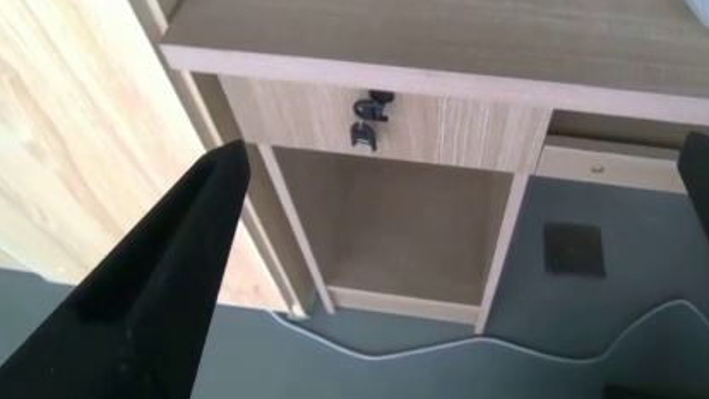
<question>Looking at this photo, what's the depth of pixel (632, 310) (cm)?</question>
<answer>99.6cm</answer>
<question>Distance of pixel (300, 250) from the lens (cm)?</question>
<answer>87.3cm</answer>
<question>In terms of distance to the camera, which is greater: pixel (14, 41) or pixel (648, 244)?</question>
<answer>Pixel (648, 244)</answer>
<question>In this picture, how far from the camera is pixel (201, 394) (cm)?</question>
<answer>101.1cm</answer>
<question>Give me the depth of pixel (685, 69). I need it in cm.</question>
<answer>39.7cm</answer>
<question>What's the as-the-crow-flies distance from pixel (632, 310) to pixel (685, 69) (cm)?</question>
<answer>72.0cm</answer>
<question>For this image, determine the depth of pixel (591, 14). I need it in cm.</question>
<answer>43.4cm</answer>
